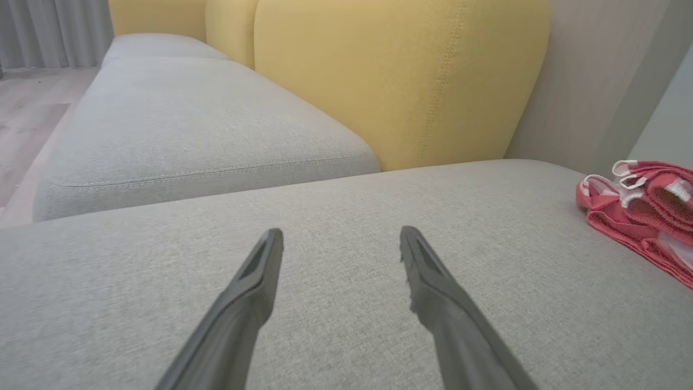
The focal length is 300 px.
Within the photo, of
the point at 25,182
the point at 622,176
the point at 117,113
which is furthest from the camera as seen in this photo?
the point at 25,182

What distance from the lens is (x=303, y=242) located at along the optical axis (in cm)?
23.9

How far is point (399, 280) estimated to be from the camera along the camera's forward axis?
21.1 cm

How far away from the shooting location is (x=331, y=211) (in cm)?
28.9

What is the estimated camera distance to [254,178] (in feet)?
1.520

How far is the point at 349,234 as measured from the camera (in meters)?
0.255

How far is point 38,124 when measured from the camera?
1.364 meters

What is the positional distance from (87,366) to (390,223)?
230 millimetres

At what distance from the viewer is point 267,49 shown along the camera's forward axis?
1.191 m

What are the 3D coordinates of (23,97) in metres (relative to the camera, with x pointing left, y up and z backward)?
(1.968, 0.602, -1.698)

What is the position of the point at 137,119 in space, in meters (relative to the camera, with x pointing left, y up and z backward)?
(0.358, 0.131, -0.501)

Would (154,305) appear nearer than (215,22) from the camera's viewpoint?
Yes

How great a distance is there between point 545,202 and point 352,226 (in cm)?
26.4

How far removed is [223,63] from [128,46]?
29.25 inches

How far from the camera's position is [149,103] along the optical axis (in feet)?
1.913

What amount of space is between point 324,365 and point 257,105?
1.961 feet

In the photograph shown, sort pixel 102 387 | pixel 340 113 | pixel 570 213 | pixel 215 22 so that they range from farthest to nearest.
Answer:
pixel 215 22 → pixel 340 113 → pixel 570 213 → pixel 102 387

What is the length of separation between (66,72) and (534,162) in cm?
336.9

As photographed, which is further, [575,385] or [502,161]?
[502,161]

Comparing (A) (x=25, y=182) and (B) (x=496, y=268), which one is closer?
(B) (x=496, y=268)

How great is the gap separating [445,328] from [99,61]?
372.1cm

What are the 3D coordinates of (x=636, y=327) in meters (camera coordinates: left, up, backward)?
(-0.208, -0.094, -0.202)

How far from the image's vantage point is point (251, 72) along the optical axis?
1.093m
